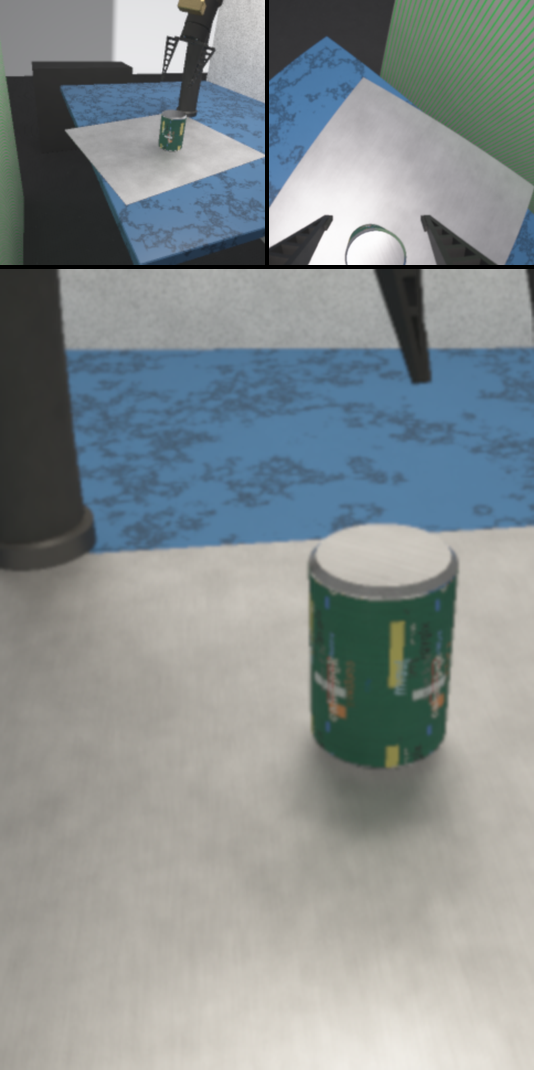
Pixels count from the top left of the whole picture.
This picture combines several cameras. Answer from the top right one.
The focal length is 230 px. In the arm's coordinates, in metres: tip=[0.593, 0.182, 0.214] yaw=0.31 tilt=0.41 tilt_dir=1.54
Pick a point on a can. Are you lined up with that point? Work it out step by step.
Can: pixel (374, 255)
Spot straight below the gripper: (365, 214)
Gap right in the picture ≈ 0.006 m
Gap up in the picture ≈ -0.047 m
Picture right, in the arm's axes = (cos(yaw), sin(yaw)) = (cos(0.31), sin(0.31)) = (0.952, 0.305)
Picture up, in the arm's axes = (-sin(yaw), cos(yaw)) = (-0.305, 0.952)
Move = gap right × picture right + gap up × picture up = 0.006 × (0.952, 0.305) + (-0.047) × (-0.305, 0.952) = (0.020, -0.043) m
Target = tip + move = (0.593, 0.182) + (0.020, -0.043) = (0.613, 0.139) m
Length of the move = √(0.020² + (-0.043)²) = 0.047 m
Lined up (within 0.02 m)? 0.047 ≥ 0.02, so no
